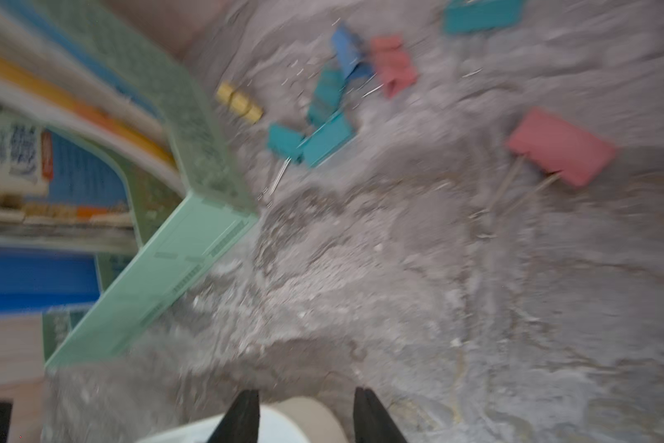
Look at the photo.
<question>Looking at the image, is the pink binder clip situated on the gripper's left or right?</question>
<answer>right</answer>
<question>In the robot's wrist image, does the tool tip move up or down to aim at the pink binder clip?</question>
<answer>up</answer>
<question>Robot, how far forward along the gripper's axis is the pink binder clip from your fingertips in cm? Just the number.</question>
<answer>12.1</answer>
